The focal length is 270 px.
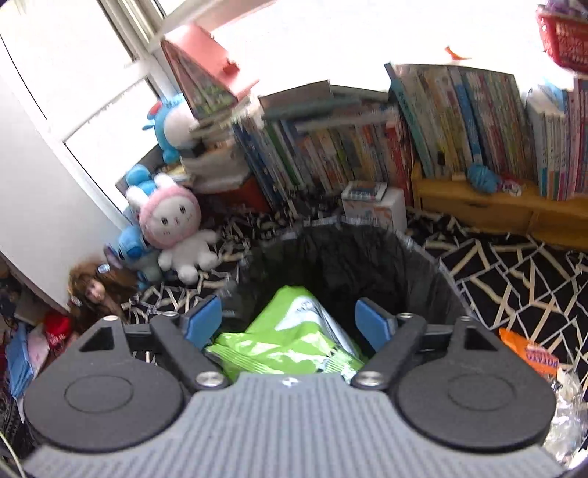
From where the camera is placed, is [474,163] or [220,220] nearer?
[474,163]

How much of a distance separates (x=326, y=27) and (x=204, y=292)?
682mm

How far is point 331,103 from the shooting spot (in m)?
0.446

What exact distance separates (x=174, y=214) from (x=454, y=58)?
0.677 metres

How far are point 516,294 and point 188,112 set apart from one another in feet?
2.839

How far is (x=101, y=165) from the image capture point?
0.676 metres

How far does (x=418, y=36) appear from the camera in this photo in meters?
0.366

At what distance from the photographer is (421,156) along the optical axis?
17.98 inches

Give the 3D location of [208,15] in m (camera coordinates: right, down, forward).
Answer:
(-0.205, -0.543, 0.492)

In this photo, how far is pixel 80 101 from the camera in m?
0.560

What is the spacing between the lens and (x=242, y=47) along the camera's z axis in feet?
1.878

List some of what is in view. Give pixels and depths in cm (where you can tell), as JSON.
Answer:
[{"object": "green snack packet", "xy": [290, 331]}, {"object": "black trash bag", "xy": [422, 265], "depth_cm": 22.0}]

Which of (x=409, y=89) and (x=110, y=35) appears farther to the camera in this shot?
(x=110, y=35)

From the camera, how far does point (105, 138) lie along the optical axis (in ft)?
2.194

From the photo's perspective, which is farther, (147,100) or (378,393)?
(147,100)

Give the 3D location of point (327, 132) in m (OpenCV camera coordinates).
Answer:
(0.071, -0.202, 0.506)

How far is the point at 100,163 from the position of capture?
670 mm

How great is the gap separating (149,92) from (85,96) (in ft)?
0.775
